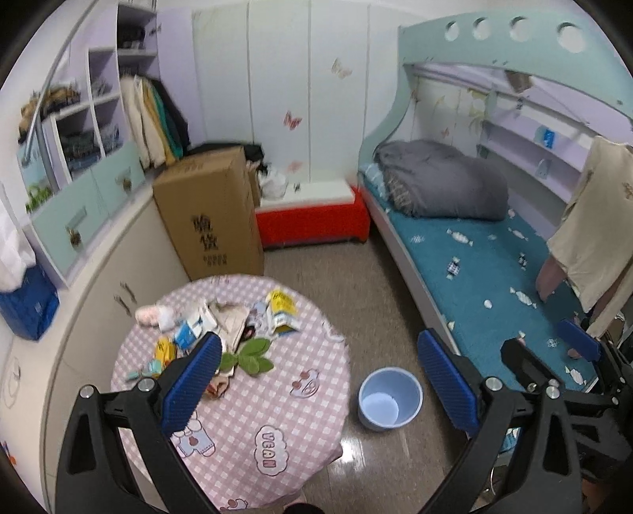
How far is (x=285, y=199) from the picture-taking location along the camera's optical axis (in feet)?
5.197

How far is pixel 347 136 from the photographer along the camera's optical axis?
1.586 metres

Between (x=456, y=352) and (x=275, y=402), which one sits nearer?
(x=275, y=402)

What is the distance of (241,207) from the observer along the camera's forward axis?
113.6 cm

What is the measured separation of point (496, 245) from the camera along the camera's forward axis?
3.745 feet

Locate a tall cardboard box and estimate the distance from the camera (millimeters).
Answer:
(210, 216), 1101 millimeters

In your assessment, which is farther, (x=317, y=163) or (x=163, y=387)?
(x=317, y=163)

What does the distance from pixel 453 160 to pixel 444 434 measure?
5.227ft

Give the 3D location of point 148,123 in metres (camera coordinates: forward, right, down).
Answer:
(0.856, -0.875, -0.719)

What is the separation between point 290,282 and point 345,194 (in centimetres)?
69.7

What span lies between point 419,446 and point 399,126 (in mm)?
2001

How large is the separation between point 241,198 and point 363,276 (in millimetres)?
911

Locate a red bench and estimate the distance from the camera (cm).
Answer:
(313, 216), 159.0 cm

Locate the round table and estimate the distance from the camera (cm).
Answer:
(253,399), 39.3 cm

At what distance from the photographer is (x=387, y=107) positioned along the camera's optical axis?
56.86 inches

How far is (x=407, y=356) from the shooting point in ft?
3.766

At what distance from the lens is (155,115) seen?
88.6cm

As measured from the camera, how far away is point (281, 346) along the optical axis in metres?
0.481

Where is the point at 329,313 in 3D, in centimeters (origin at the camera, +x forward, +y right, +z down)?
(137.8, 5.9, 28.4)

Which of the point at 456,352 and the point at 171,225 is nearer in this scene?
the point at 456,352

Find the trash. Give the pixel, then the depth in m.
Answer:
(222,324), 0.468 m
